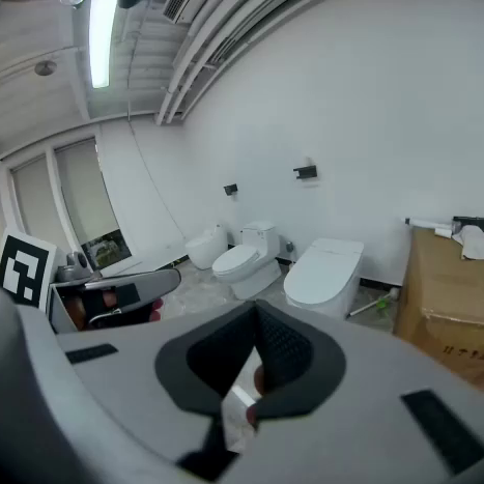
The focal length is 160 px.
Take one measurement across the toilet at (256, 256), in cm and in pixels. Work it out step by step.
True span ≈ 70.4 cm
Edge pixels: (230, 285), (277, 235)
Apparent span = √((277 − 230)² + (285 − 235)²) = 69 px
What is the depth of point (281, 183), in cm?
148.6
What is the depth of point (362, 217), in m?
1.04
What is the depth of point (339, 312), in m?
0.82
